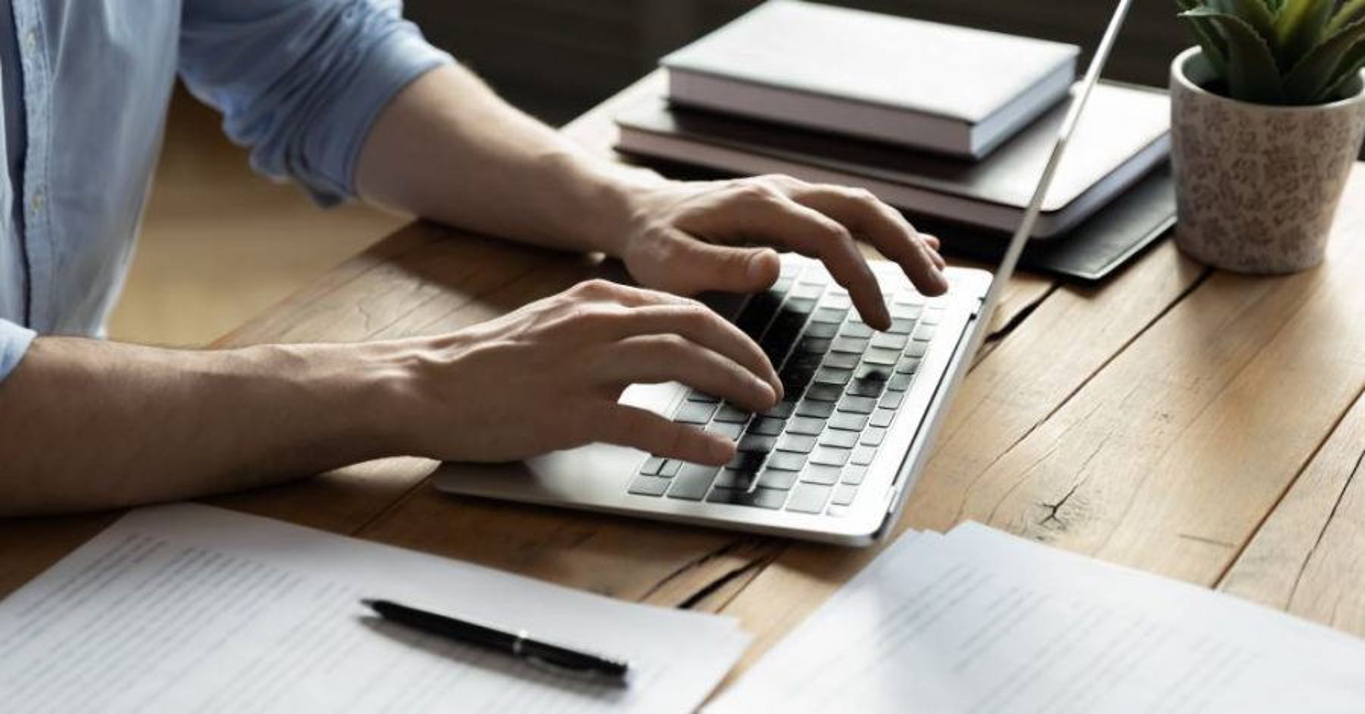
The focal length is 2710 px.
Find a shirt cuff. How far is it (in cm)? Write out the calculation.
Position in the image: (367, 108)
Edges: (313, 197), (417, 32)
Span in the image = √((417 − 313)² + (197 − 32)²) = 195 px
Physical span ≈ 12.4 cm
Distance = focal length × physical span ÷ span in the image = 2710 × 12.4 ÷ 195 = 172.3 cm
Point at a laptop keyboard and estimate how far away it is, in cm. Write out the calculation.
Position in the image: (812, 407)
Edges: (709, 501), (912, 291)
Span in the image = √((912 − 709)² + (501 − 291)²) = 292 px
Physical span ≈ 14.8 cm
Distance = focal length × physical span ÷ span in the image = 2710 × 14.8 ÷ 292 = 137.4 cm
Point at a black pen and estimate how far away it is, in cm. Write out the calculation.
Position in the image: (507, 643)
Edges: (361, 601), (628, 673)
Span in the image = √((628 − 361)² + (673 − 601)²) = 277 px
Physical span ≈ 12.2 cm
Distance = focal length × physical span ÷ span in the image = 2710 × 12.2 ÷ 277 = 119.4 cm
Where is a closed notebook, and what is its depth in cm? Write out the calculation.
Position in the image: (931, 178)
Edges: (618, 146), (1164, 159)
Span in the image = √((1164 − 618)² + (159 − 146)²) = 546 px
Physical span ≈ 33.3 cm
Distance = focal length × physical span ÷ span in the image = 2710 × 33.3 ÷ 546 = 165.3 cm
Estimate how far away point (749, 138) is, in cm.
168.5
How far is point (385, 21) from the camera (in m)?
1.741
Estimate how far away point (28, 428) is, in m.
1.301
